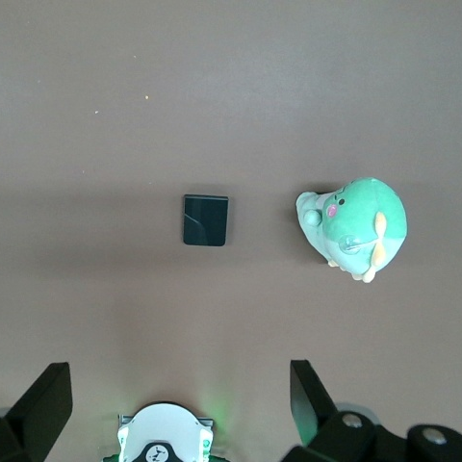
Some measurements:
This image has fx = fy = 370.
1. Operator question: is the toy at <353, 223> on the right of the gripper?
yep
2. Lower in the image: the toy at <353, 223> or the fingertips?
the fingertips
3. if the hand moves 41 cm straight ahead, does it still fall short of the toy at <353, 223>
nope
